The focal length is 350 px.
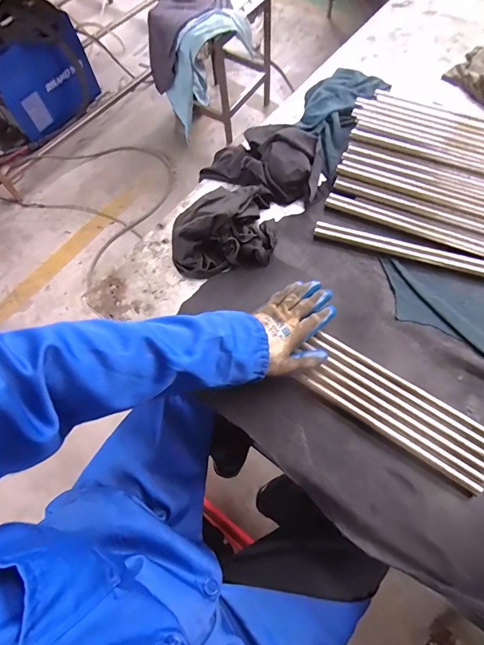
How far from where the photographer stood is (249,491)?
3.574 ft

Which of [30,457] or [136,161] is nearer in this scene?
[30,457]

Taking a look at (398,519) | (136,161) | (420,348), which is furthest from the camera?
(136,161)

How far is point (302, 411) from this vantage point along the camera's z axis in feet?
1.57

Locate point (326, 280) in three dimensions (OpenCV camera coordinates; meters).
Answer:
(0.134, -0.067, 0.553)

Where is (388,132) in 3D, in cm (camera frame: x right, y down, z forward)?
(25.8, -33.5, 61.4)

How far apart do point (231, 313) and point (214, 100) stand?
176.7cm

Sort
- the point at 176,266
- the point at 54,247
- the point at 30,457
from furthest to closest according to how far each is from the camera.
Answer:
1. the point at 54,247
2. the point at 176,266
3. the point at 30,457

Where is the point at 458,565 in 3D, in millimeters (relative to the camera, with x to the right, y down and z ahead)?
(237, 266, 381)

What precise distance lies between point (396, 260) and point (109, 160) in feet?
5.11

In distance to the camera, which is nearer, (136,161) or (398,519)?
(398,519)

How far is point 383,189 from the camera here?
607 mm

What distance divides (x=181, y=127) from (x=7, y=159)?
826 millimetres

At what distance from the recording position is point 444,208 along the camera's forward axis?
577 mm

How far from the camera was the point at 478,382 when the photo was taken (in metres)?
0.48

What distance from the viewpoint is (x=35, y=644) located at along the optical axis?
214 millimetres

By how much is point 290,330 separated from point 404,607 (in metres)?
0.92

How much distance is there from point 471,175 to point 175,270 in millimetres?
513

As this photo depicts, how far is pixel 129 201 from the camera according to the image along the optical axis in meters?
1.63

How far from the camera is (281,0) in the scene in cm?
203.6

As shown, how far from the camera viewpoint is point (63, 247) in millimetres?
1489

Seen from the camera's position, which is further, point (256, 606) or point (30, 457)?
point (256, 606)

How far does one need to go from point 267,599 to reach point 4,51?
6.266 feet
